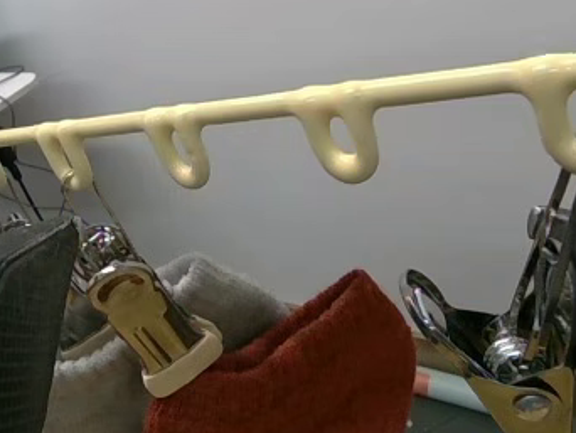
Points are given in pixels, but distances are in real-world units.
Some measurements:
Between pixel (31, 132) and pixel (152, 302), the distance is 4.0 cm.
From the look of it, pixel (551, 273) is 10.1 cm from the camera.
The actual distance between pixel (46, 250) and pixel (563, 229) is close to 7.4 cm.
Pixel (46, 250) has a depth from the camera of 9.1 cm.
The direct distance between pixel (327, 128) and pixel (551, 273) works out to 4.0 cm.
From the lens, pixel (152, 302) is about 12.9 cm away.
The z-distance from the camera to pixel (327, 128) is 10.4 cm.
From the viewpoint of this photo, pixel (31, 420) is 8.3 cm away.
